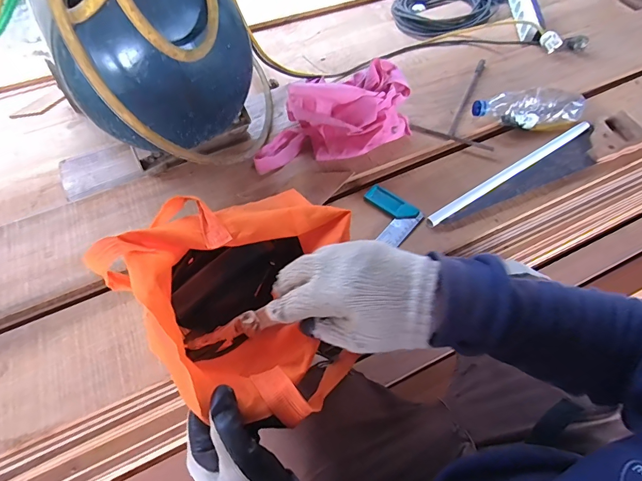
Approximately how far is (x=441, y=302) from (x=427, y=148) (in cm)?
55.4

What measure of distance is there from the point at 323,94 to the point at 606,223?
2.580ft

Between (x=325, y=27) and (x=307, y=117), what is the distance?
66.4 centimetres

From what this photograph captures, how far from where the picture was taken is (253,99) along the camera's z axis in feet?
3.089

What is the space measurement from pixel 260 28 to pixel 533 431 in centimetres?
123.6

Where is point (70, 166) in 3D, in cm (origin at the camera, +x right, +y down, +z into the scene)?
(-51.3, -15.1, 77.9)

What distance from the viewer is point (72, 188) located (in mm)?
749

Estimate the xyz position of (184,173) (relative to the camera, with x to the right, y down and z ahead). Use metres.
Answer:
(-0.272, -0.133, 0.755)

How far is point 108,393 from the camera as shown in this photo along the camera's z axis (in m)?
0.538

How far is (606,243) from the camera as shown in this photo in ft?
3.279

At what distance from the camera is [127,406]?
0.544m

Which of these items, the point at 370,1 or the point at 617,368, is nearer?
the point at 617,368

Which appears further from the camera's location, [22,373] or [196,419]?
[22,373]

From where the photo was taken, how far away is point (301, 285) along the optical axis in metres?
0.342

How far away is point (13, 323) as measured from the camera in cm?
60.4

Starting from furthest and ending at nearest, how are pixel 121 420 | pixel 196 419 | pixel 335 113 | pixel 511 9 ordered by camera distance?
pixel 511 9 → pixel 335 113 → pixel 121 420 → pixel 196 419

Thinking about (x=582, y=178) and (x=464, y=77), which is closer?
(x=582, y=178)

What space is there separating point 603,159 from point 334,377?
0.687m

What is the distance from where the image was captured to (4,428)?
0.518 metres

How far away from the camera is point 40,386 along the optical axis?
546mm

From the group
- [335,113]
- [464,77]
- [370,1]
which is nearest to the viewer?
[335,113]

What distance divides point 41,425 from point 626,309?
2.302 feet

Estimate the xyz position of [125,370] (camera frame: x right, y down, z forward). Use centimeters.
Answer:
(-28.6, 19.1, 55.5)
